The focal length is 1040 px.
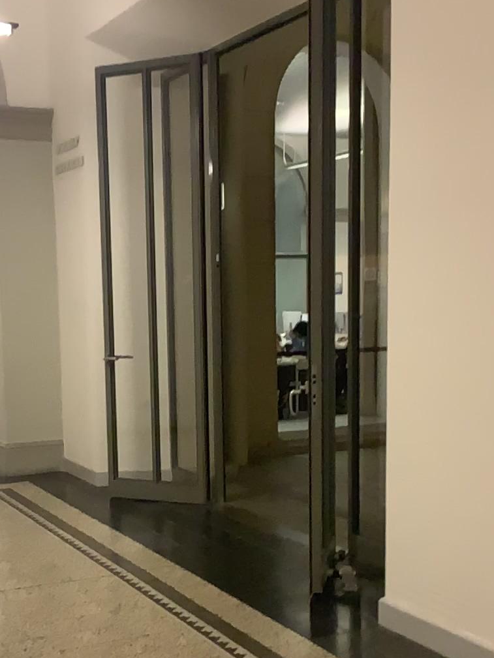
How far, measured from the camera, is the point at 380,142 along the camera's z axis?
4686 mm

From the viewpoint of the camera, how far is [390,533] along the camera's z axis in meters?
4.60

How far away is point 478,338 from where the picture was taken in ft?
13.5

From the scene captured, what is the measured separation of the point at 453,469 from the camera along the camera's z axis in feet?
13.9
